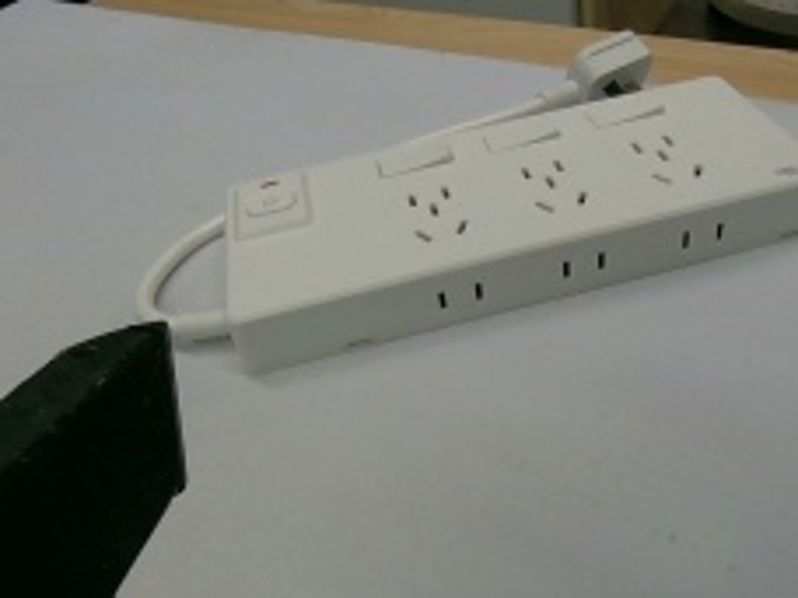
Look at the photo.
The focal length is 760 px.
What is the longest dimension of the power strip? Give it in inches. 8.2 inches
